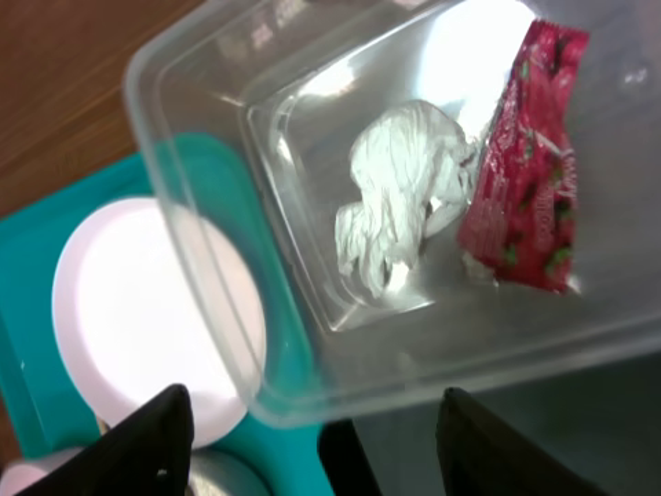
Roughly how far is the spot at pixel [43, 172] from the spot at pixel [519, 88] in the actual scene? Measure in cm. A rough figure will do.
Just about 36 centimeters.

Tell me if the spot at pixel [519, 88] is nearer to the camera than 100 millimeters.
Nope

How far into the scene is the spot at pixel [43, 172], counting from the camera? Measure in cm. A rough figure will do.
The depth is 36 centimeters.

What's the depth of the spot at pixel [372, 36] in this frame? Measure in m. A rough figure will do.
It's roughly 0.26 meters from the lens.

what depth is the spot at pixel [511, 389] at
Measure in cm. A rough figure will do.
Around 27 centimeters.

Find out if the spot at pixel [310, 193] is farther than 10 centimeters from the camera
Yep

